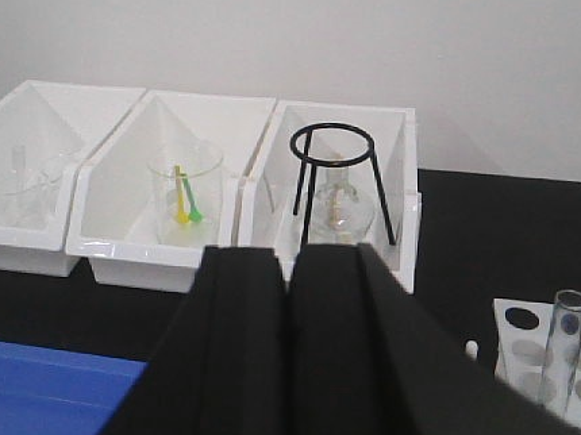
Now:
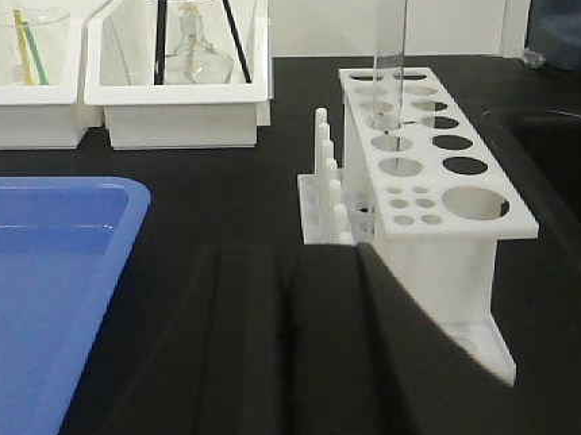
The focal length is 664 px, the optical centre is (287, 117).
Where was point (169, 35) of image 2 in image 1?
[315, 189]
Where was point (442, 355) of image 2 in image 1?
on the gripper
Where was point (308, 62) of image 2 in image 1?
[448, 182]
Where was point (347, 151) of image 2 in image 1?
hidden
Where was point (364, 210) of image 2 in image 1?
out of view
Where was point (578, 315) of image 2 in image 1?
out of view
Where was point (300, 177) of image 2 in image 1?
hidden
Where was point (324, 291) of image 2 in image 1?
on the gripper
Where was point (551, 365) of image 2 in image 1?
out of view
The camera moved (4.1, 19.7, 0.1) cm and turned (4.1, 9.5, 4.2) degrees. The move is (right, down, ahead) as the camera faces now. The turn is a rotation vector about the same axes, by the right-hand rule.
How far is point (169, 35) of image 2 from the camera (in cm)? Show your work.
Same point in image 1: (315, 189)
Lens distortion: small
With the camera's turn undone = (315, 189) rotated by (-4.1, -9.5, -4.2) degrees = (211, 240)
Shift in y = 240 − 35 = 205 px
Pixels from centre = 240 − 117 = 123 px
Depth = (focal length × move down − pixels from centre × move ahead) / shift = (664 × 19.7 − 123 × 0.1) / 205 = (13080.8 − 12.3) / 205 = 13068.5 / 205 = 63.7 cm
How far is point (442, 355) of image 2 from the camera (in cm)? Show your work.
Same point in image 1: it moves with the camera, so can't triangulate
Depth by eye ≈ 8.1 cm
